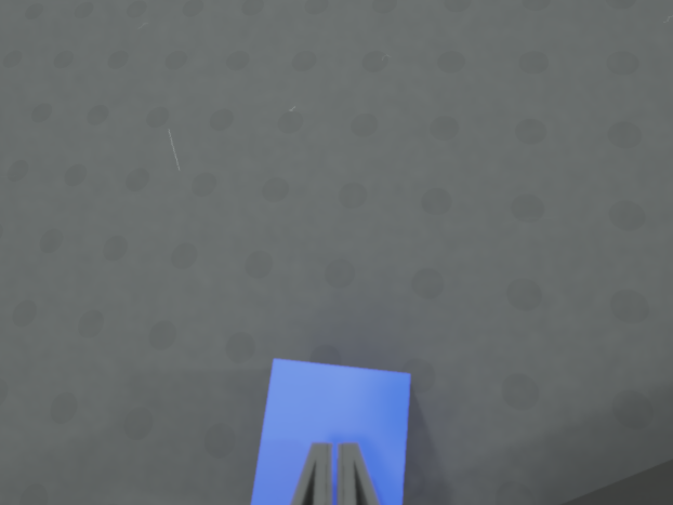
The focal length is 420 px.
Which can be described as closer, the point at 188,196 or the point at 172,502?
the point at 172,502

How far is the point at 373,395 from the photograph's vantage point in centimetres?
10.2

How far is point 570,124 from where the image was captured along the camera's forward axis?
156 millimetres

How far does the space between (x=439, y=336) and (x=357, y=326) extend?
1.09 inches

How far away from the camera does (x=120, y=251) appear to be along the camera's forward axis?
17.0cm

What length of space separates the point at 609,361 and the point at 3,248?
0.23m

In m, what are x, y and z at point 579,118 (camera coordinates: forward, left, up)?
(0.156, -0.089, 0.049)

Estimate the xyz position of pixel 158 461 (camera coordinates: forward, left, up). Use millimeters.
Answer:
(140, 60, -71)

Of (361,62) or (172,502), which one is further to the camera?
(361,62)

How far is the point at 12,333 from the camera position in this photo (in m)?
0.17

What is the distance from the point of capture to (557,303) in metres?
0.14

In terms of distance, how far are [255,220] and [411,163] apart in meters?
0.06

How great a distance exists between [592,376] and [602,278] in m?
0.03

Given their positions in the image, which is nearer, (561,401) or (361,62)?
(561,401)

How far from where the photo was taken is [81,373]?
0.509ft

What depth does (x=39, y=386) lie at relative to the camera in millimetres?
156

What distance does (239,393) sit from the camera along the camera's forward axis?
5.64 inches
